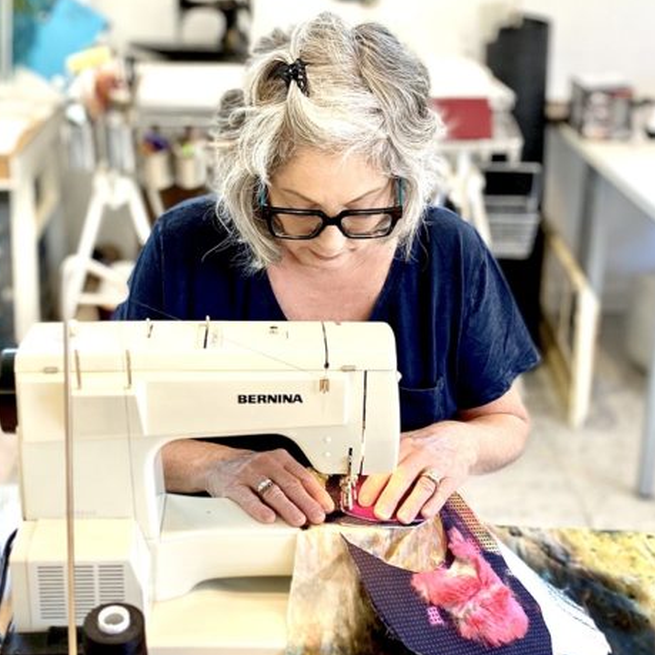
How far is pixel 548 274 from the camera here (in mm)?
3994

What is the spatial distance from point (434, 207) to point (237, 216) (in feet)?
1.13

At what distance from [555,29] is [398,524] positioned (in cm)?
275

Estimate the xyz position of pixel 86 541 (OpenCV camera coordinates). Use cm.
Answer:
(-24, 21, 112)

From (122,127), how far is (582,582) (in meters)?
2.13

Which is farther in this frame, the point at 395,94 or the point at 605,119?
the point at 605,119

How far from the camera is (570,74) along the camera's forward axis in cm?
372

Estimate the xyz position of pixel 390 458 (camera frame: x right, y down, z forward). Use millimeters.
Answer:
(68, 142, 1223)

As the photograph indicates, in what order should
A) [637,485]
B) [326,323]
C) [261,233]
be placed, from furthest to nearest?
[637,485], [261,233], [326,323]

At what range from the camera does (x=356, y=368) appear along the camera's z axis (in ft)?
3.82

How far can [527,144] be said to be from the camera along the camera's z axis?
3530mm

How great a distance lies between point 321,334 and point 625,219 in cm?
297

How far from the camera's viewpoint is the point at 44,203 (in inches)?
137

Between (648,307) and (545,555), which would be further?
(648,307)

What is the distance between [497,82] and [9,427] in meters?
2.66

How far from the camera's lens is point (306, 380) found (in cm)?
115

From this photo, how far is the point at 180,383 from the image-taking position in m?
1.12

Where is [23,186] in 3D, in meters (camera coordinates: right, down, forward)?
(-0.85, -0.40, 3.12)

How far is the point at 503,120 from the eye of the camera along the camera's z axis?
10.6 feet

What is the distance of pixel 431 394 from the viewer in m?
1.56

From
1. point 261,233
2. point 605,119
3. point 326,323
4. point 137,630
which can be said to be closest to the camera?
point 137,630

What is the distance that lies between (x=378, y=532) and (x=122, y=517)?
0.29 meters

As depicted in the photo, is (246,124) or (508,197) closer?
(246,124)
